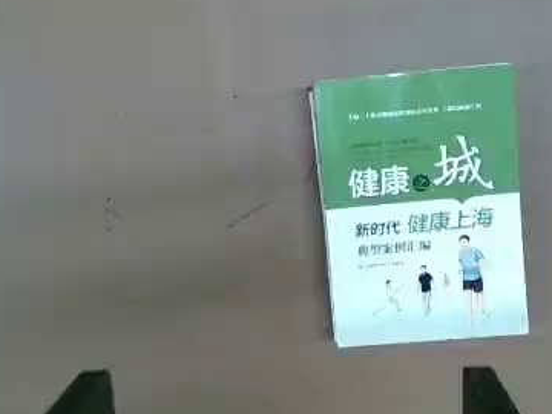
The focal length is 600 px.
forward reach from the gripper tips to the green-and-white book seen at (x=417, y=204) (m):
0.366
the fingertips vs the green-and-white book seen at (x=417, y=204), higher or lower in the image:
lower
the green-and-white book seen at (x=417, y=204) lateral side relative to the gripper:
right
